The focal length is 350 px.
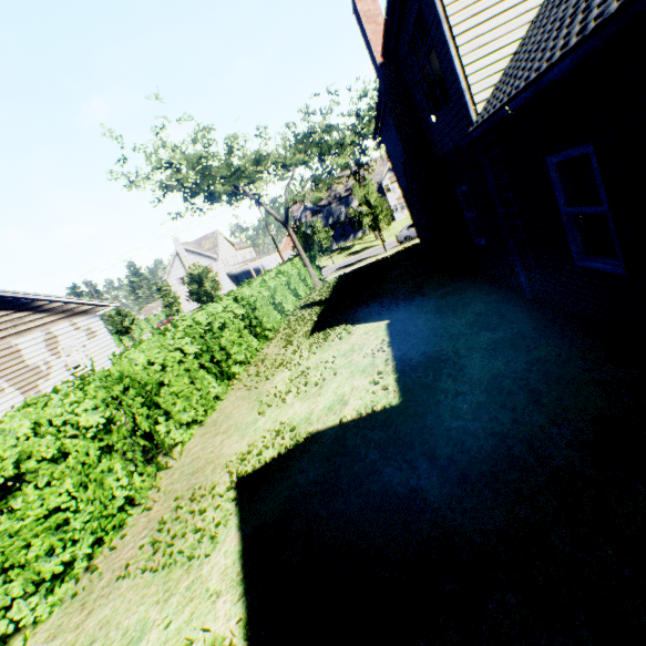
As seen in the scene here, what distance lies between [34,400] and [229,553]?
16.7 ft

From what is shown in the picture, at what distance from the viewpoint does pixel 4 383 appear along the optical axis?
1416 cm

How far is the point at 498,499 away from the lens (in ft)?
11.0

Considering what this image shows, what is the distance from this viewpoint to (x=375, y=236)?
4963 centimetres

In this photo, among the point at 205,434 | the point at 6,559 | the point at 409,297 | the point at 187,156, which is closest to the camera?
the point at 6,559

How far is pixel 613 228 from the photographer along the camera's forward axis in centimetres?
397

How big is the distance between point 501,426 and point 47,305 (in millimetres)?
19821

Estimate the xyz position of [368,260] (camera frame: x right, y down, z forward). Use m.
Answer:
(4.40, -5.95, 33.44)

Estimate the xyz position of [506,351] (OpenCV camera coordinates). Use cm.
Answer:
(295, 45, 561)

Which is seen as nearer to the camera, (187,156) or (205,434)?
(205,434)

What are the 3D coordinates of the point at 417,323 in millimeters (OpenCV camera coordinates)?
(2357, -14, 8742)

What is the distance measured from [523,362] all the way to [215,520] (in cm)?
489

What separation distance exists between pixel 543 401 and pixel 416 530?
2133 millimetres

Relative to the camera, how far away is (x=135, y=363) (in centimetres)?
790

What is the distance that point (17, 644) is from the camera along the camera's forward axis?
447 centimetres

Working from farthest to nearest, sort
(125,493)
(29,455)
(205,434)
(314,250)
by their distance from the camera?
(314,250) → (205,434) → (125,493) → (29,455)

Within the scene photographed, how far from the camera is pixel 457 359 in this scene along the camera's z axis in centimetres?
618

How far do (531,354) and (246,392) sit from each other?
6873 millimetres

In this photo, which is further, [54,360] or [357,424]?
[54,360]

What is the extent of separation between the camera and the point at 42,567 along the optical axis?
4.81 metres

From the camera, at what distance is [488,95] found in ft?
20.3

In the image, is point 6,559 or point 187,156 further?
point 187,156

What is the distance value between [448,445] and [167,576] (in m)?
3.73
